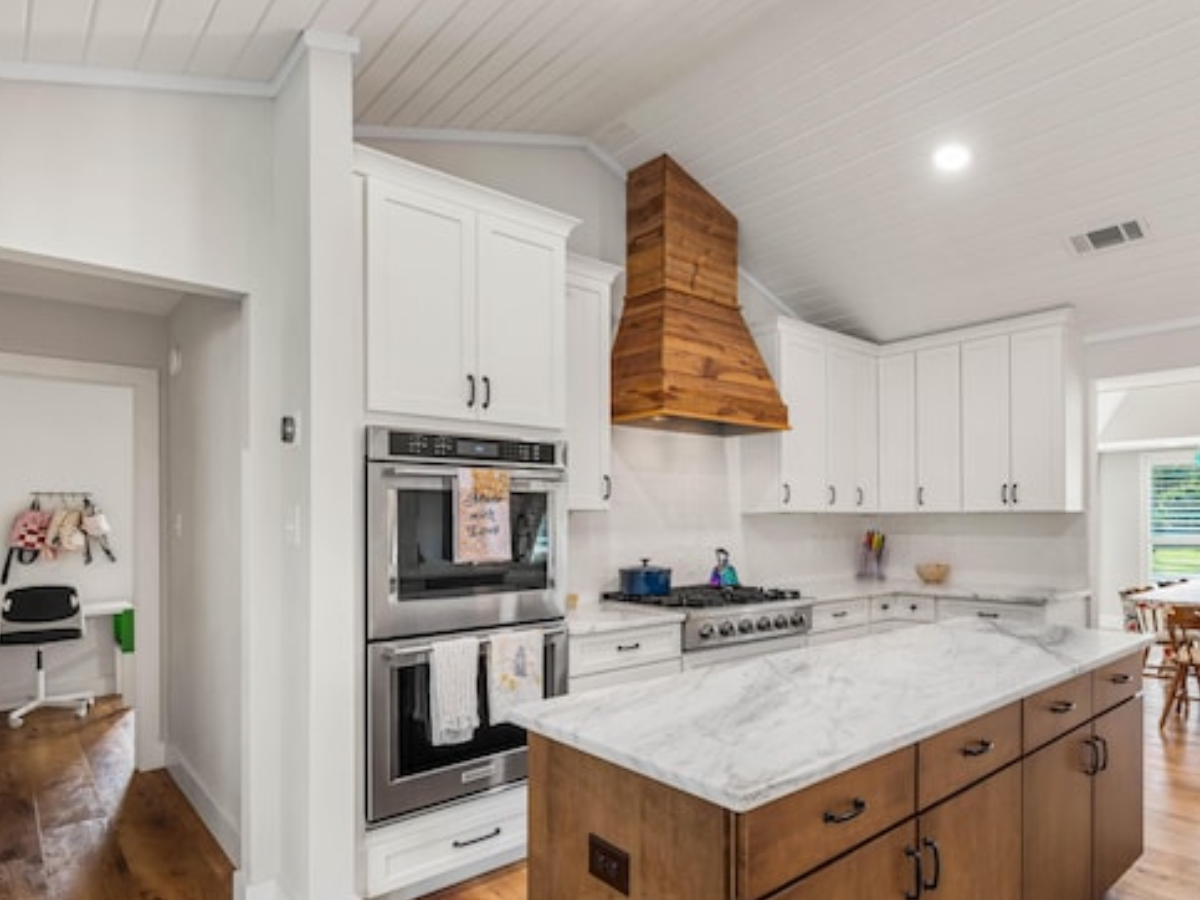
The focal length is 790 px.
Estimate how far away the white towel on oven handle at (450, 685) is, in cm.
284.0
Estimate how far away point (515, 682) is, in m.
3.016
